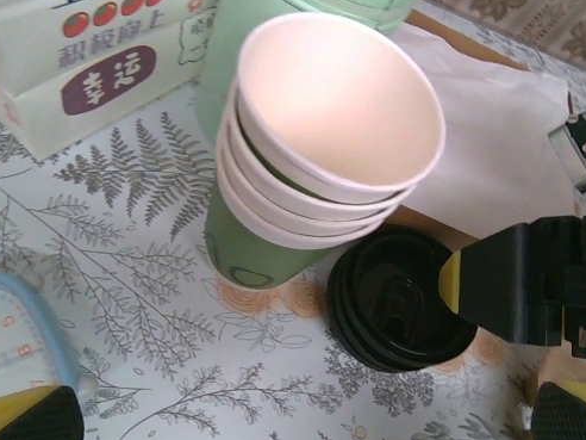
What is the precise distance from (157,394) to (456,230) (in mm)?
219

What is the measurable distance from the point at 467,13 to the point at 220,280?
18.76 inches

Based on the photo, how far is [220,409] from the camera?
0.858 ft

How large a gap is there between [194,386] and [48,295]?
9.7 centimetres

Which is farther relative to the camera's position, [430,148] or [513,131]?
[513,131]

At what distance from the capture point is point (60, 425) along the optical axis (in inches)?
3.41

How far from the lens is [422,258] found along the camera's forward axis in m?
0.313

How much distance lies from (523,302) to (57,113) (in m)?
0.276

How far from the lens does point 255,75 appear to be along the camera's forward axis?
18.6 cm

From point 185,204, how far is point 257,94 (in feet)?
0.455

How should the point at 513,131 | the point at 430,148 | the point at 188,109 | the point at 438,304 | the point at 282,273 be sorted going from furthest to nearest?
the point at 513,131, the point at 188,109, the point at 438,304, the point at 282,273, the point at 430,148

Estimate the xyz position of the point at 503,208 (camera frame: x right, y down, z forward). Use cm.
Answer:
(15.8, -0.9, 34.7)

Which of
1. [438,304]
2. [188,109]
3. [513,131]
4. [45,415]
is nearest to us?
[45,415]

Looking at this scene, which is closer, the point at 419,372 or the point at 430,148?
the point at 430,148

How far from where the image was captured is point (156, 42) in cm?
30.1

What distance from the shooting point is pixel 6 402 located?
0.083 meters

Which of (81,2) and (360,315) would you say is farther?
(360,315)

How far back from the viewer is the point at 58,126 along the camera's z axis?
284 mm

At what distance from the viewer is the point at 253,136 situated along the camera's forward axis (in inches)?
6.72

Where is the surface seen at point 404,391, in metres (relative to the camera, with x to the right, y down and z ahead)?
(0.074, 0.114, 0.304)

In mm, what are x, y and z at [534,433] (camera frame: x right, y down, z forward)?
(50, 44, 92)

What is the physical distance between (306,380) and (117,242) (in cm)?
14.5

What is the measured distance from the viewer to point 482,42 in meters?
0.532
